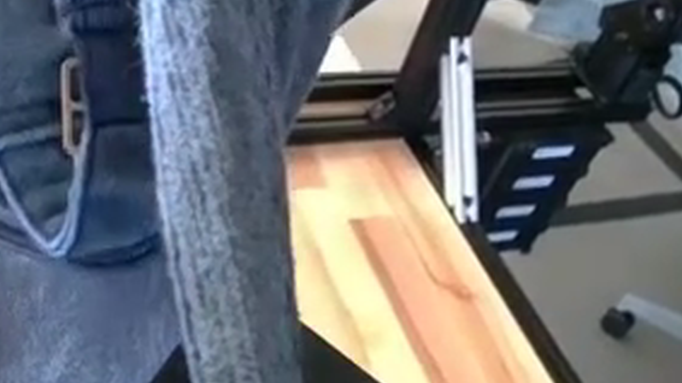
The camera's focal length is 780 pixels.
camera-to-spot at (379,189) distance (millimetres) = 697
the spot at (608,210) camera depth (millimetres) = 2192
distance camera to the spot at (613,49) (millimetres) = 831
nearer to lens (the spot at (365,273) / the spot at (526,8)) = spot at (365,273)
